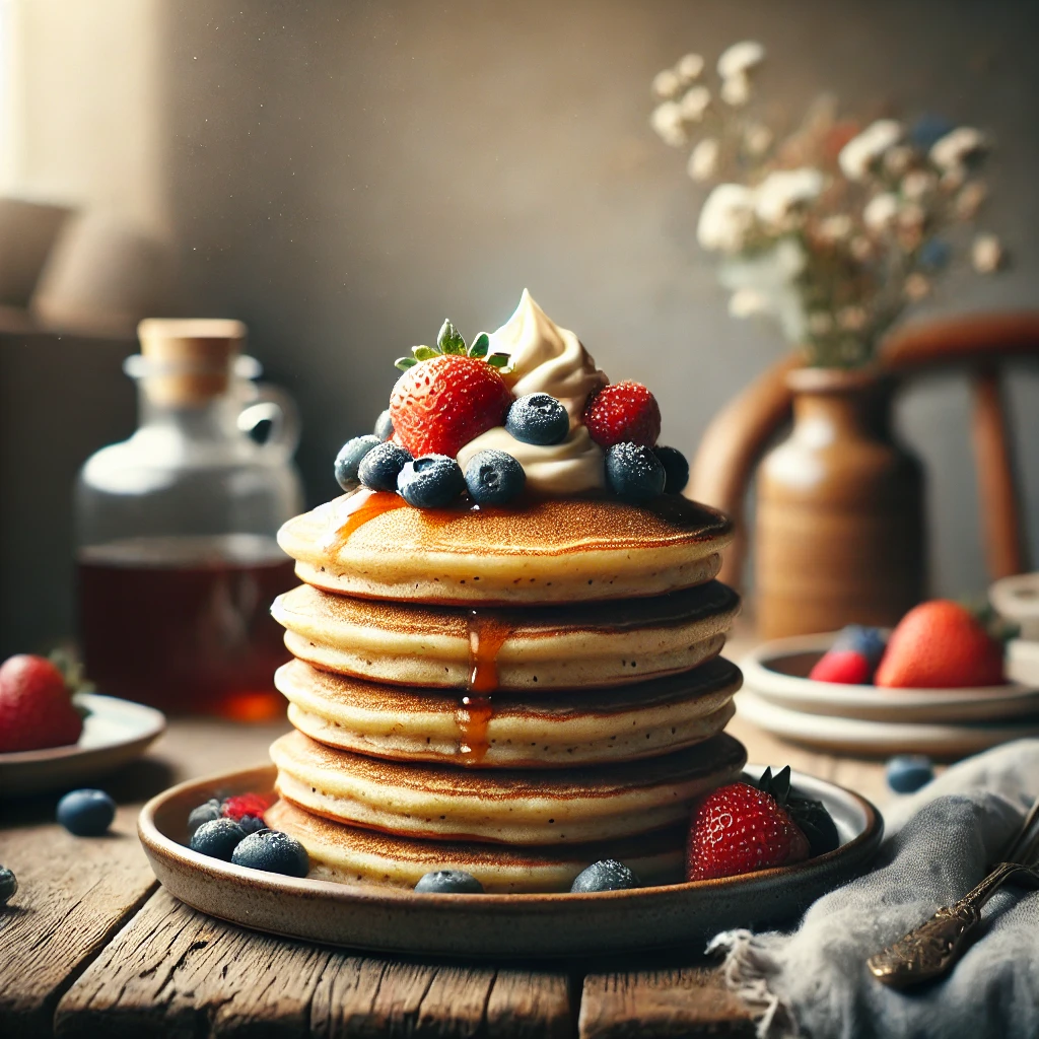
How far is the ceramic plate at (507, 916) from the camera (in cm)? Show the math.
Edges: (141, 846), (877, 855)
Real size ≈ 17.2 cm
Apparent size = √((877 - 141)² + (855 - 846)²) = 736 px
Focal length ≈ 2790 px
Depth = focal length · real size / apparent size = 2790 · 17.2 / 736 = 65.2 cm
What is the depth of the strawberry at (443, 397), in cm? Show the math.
Edges: (448, 320), (448, 456)
Real size ≈ 3.4 cm
Apparent size = 456 - 320 = 136 px
Depth = focal length · real size / apparent size = 2790 · 3.4 / 136 = 69.8 cm
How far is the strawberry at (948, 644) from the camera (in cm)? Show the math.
Edges: (875, 674), (1003, 674)
Real size ≈ 4.2 cm
Apparent size = 1003 - 875 = 128 px
Depth = focal length · real size / apparent size = 2790 · 4.2 / 128 = 91.5 cm
